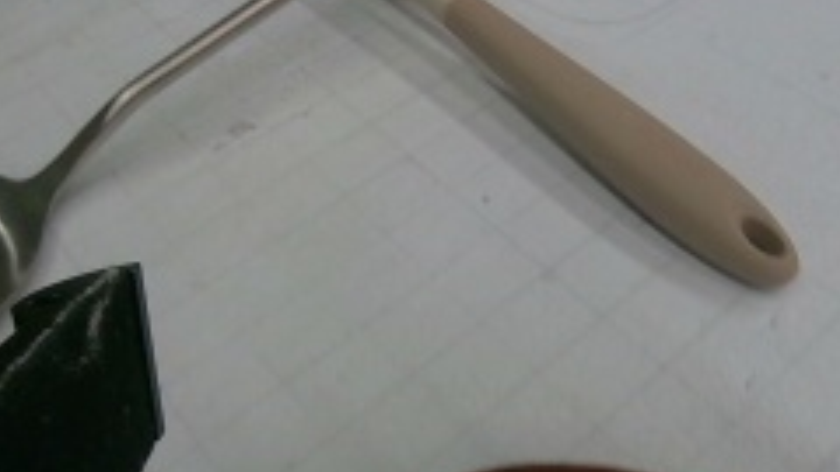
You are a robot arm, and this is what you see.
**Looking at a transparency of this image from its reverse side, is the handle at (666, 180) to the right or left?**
left

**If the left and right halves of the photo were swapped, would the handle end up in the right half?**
no

